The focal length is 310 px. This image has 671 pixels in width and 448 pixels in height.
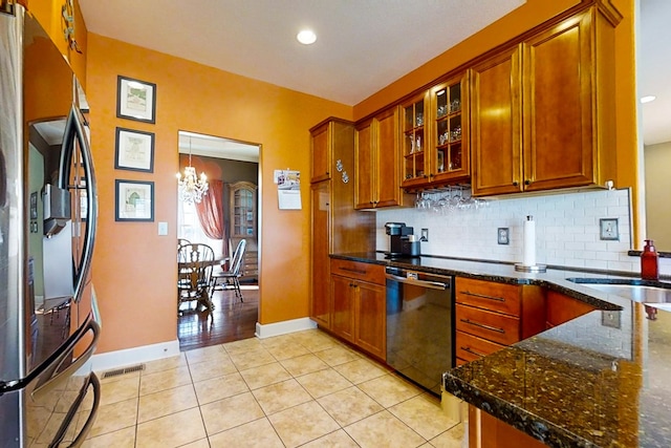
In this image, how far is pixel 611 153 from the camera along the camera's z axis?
1.82m

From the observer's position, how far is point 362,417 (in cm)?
192

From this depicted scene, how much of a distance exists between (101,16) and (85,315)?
238cm

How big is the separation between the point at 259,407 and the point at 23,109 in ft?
6.39

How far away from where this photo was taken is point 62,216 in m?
1.05

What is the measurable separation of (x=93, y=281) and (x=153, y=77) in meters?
1.89

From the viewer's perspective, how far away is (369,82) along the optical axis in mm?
3494

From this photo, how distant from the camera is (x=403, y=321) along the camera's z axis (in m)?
2.37

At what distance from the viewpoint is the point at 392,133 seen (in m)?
3.01

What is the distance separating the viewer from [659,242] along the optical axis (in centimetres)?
283

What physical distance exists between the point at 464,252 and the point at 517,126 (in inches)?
44.7

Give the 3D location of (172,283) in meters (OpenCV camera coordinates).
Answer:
(-1.54, 0.56, 2.93)

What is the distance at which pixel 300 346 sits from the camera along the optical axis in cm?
307

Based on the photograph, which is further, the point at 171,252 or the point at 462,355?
the point at 171,252

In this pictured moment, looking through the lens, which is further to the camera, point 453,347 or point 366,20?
point 366,20

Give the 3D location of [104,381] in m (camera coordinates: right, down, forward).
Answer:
(-1.76, 1.20, 2.37)

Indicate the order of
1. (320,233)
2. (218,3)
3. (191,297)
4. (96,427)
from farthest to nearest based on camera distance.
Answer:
(191,297) → (320,233) → (218,3) → (96,427)

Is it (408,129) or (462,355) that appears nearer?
(462,355)

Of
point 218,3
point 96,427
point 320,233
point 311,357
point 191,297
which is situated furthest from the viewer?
point 191,297

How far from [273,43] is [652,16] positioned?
2.79 m

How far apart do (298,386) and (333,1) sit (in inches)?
111

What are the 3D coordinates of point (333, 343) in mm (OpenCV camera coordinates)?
(-16, 1217, 3164)

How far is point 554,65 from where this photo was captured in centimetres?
187
